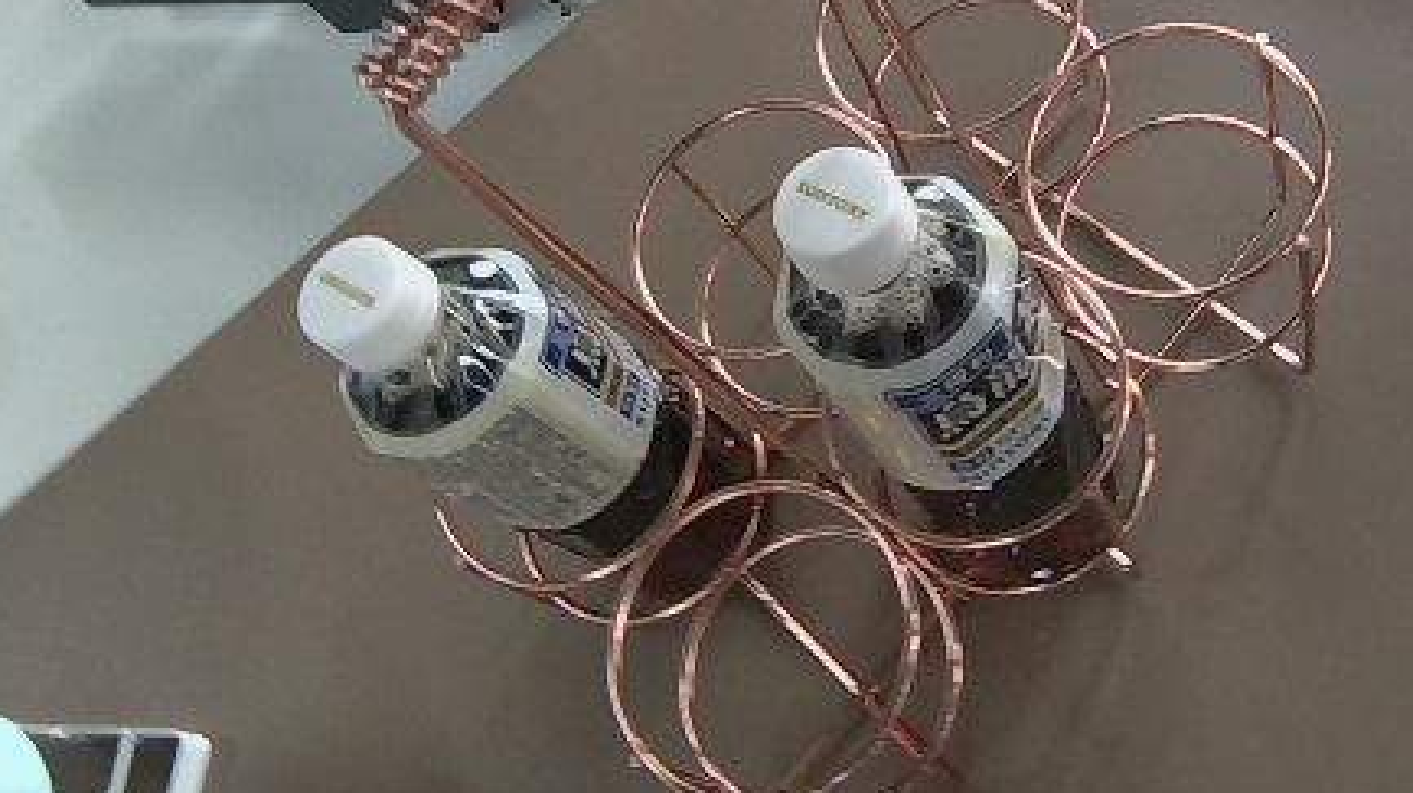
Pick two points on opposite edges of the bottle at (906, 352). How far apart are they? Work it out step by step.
Physical size ≈ 5.7 cm
Endpoints: (837, 407), (1022, 263)
Size in pixels = √((1022 - 837)² + (407 - 263)²) = 234 px
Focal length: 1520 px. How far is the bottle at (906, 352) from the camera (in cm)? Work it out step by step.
Depth = focal length · physical size / size in pixels = 1520 · 5.7 / 234 = 37.0 cm
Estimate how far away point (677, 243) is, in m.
0.603
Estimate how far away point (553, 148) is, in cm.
64.0
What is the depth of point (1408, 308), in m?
0.507
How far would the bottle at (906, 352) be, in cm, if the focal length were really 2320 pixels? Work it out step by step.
Depth = focal length · physical size / size in pixels = 2320 · 5.7 / 234 = 56.5 cm
